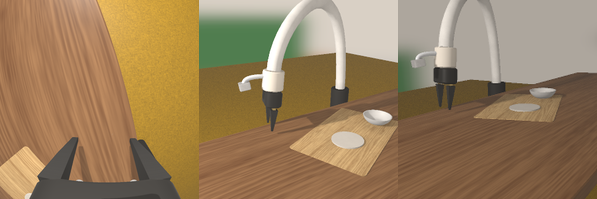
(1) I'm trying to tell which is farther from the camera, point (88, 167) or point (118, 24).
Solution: point (118, 24)
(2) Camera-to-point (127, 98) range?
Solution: Estimated at 0.152 m.
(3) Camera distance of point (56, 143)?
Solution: 0.166 m or so.
